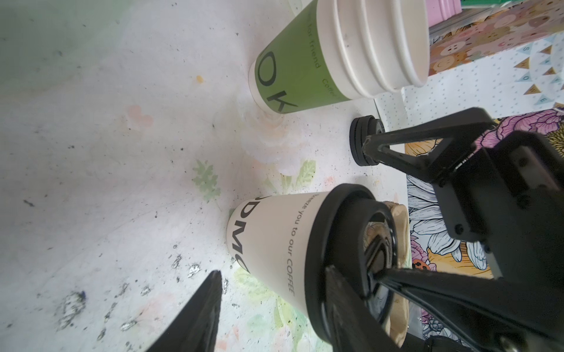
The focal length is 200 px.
[INFO] direct distance the surface at (366, 71)–the surface at (44, 215): 206 mm
[INFO] more remote of the surface at (366, 71) and the surface at (322, 82): The surface at (322, 82)
[INFO] true distance the surface at (342, 66) to the surface at (93, 92): 162 mm
